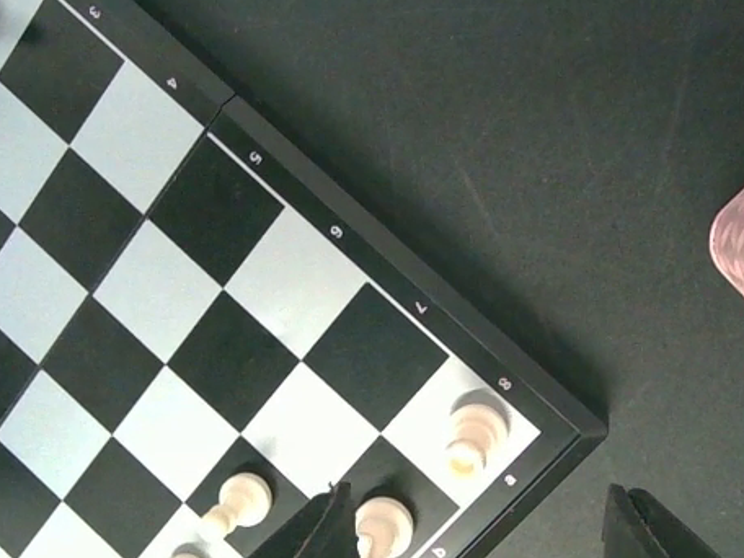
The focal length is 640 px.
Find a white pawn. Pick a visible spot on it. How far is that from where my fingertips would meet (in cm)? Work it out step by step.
Where the fingertips would meet: at (480, 524), depth ≈ 9.6 cm
White pawn: at (245, 496), depth ≈ 18.8 cm
Forward = object depth − fingertip depth = 18.8 − 9.6 = 9.2 cm
Right of the fingertips ≈ -6.7 cm
Down from the fingertips ≈ 2.4 cm
Straight-line distance = √(forward² + right² + down²) = √(9.2² + (-6.7)² + 2.4²) = 11.6 cm
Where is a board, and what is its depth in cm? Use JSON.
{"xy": [180, 315], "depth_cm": 18.9}
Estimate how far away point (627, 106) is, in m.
0.174
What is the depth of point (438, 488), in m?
0.182
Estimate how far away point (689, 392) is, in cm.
18.2
